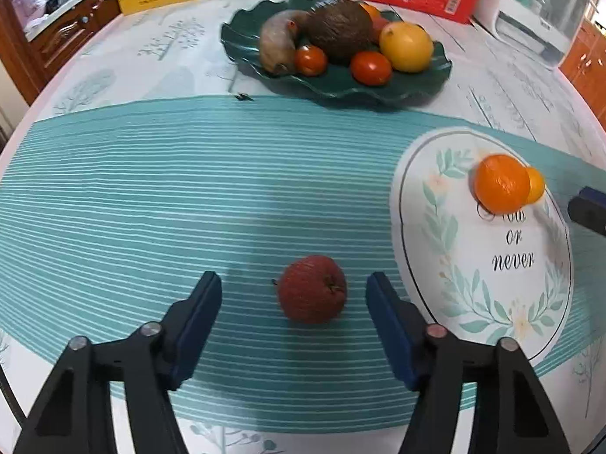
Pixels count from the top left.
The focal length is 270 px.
Assuming identical actual sizes, which would cover fewer pixels: the dark avocado or the dark red fruit near (312, 287)?
Answer:
the dark avocado
If the gripper traveled in a straight line from the camera to each object, which trip would be longer, the dark avocado or the dark red fruit near (312, 287)?
Answer:
the dark avocado
